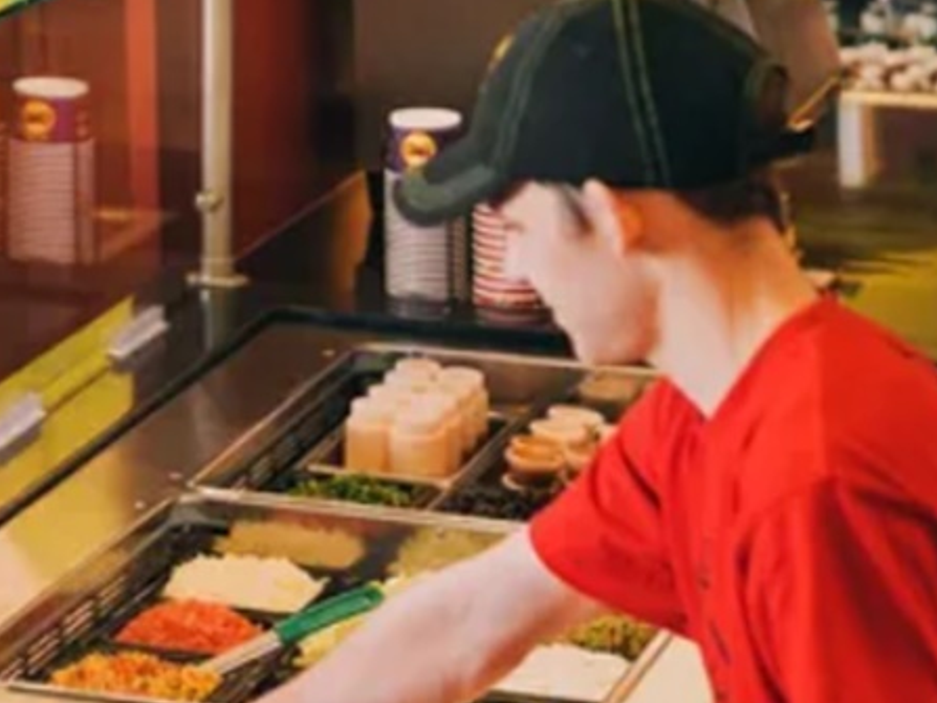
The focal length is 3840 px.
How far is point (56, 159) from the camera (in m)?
4.57
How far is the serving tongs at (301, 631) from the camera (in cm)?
376.2
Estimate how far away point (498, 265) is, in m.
4.88
